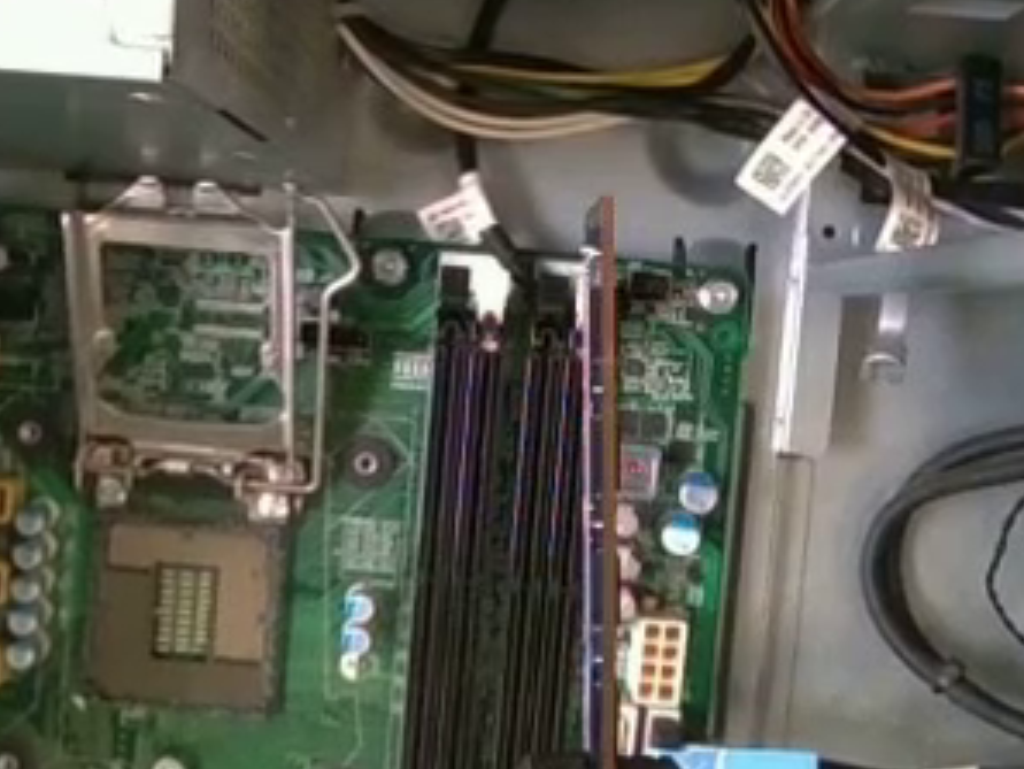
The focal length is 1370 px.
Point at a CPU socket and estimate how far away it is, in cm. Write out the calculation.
Location: (181, 622)
Edge pixels: (89, 610), (282, 622)
Size in pixels = sqrt((282 - 89)**2 + (622 - 610)**2) = 193 px
Physical size ~ 4.3 cm
Depth = focal length * physical size / size in pixels = 1370 * 4.3 / 193 = 30.5 cm
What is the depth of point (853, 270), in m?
0.264
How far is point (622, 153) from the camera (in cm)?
30.9
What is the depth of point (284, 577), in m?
0.304
